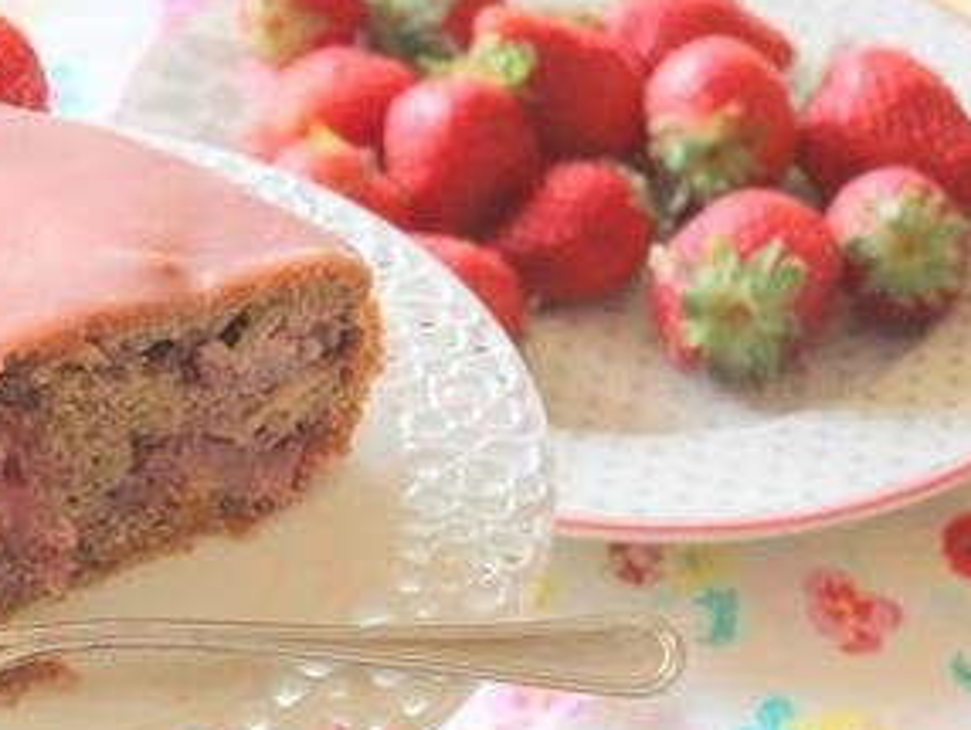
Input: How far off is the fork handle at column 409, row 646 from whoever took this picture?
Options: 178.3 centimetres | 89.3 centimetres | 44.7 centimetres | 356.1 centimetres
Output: 44.7 centimetres
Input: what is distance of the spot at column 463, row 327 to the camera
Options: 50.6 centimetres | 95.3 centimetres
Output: 50.6 centimetres
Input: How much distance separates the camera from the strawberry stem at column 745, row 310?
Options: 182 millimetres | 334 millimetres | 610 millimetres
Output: 610 millimetres
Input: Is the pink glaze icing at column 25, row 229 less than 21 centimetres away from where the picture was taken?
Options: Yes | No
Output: No
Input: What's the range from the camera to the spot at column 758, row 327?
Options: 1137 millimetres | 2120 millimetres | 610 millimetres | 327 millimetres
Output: 610 millimetres
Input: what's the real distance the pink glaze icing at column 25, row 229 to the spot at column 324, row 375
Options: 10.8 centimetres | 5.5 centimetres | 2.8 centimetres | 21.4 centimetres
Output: 5.5 centimetres
